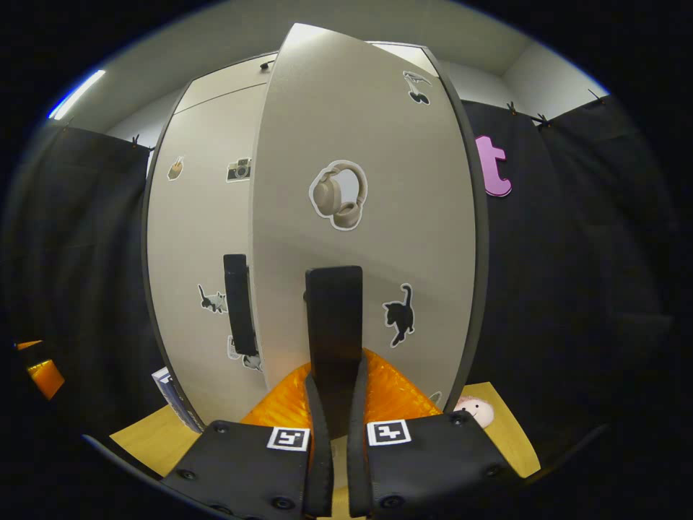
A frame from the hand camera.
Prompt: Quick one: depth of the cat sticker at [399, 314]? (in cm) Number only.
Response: 12.9

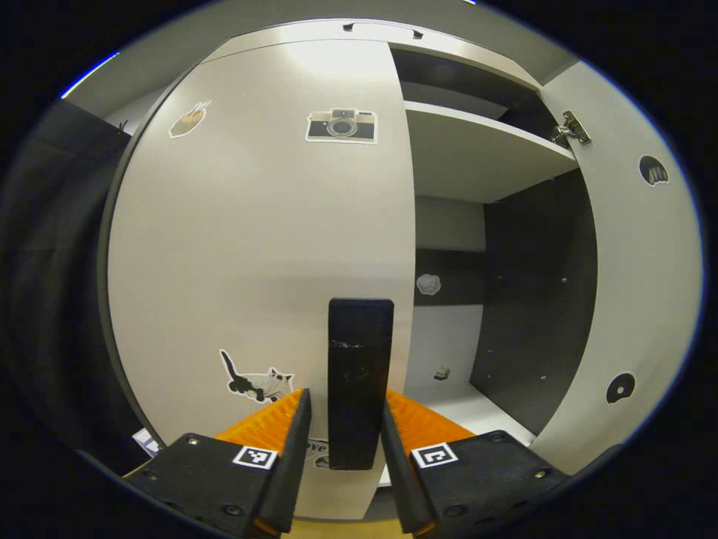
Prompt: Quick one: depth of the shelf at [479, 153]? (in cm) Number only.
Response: 21.1

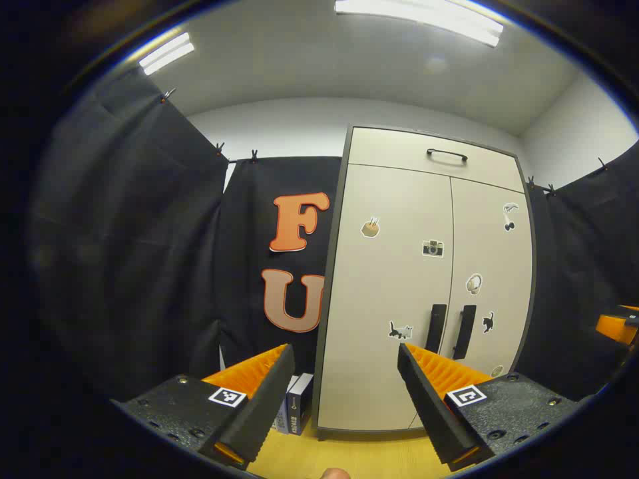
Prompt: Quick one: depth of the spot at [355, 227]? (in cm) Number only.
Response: 43.2

